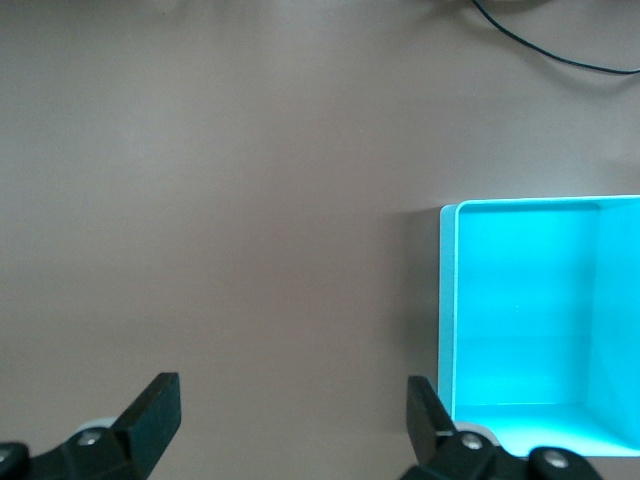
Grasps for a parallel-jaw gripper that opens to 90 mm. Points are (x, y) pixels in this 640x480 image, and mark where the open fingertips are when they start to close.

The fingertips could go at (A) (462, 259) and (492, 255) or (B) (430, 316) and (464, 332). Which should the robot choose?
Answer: B

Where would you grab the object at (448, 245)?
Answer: [[433, 307], [464, 313]]

